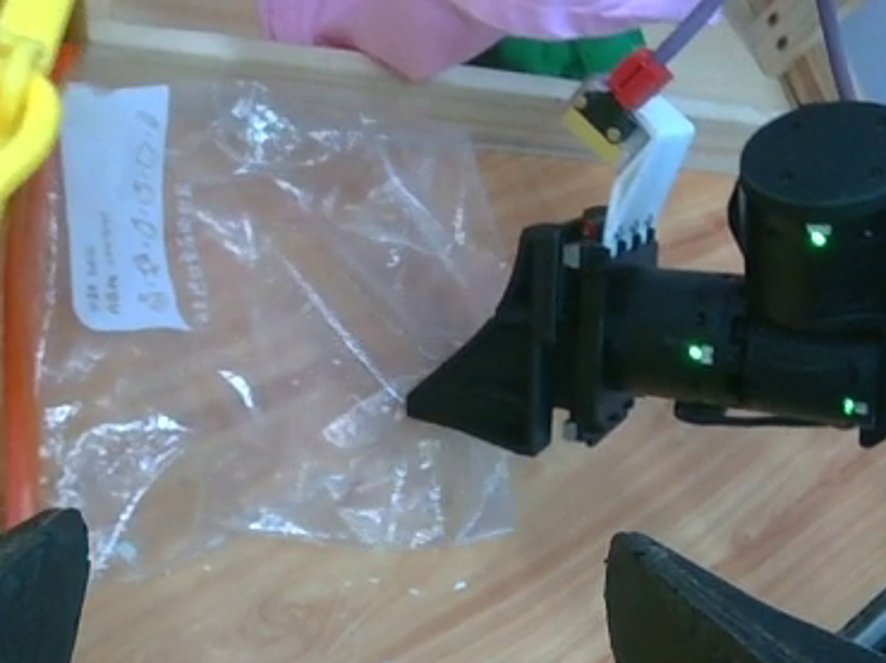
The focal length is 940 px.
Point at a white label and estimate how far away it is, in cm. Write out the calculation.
Position in the image: (116, 128)
Edges: (113, 91), (131, 330)
Span in the image = √((131 - 113)² + (330 - 91)²) = 240 px
True span ≈ 10.8 cm
Depth = focal length · true span / span in the image = 940 · 10.8 / 240 = 42.3 cm
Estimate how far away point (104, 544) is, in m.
0.412
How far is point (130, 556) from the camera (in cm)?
41.5
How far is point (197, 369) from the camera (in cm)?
46.1
